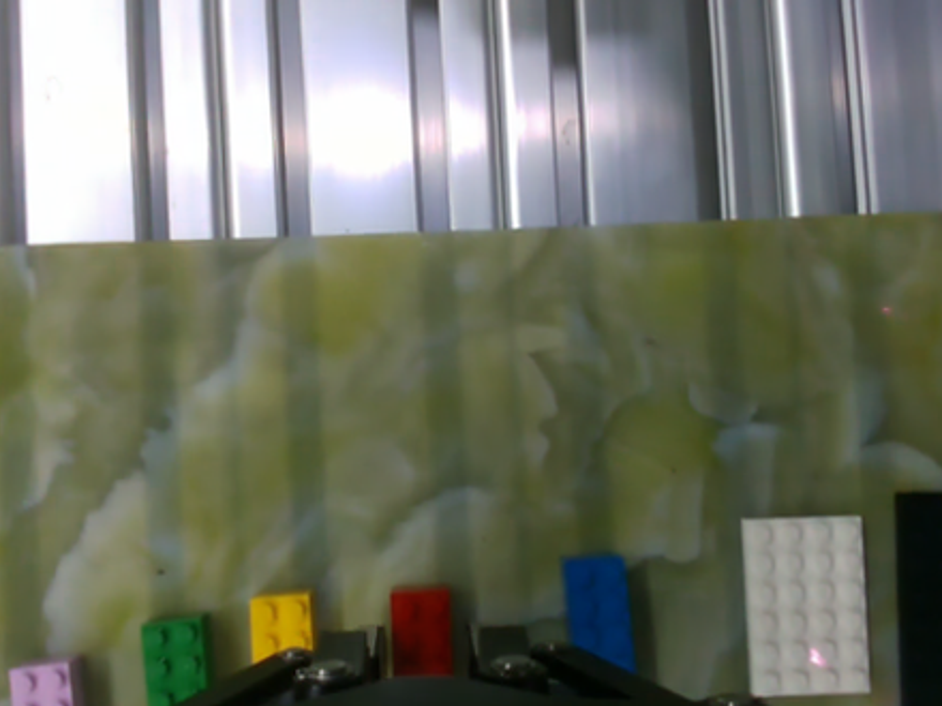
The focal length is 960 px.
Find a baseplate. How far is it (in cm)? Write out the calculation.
Pixel: (801, 553)
Endpoints: (802, 519), (810, 694)
Size in pixels = sqrt((810 - 802)**2 + (694 - 519)**2) = 175 px
Real size ~ 4.7 cm
Depth = focal length * real size / size in pixels = 960 * 4.7 / 175 = 25.8 cm
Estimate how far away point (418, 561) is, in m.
0.269
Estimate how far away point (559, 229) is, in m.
0.274
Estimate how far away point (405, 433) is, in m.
0.271
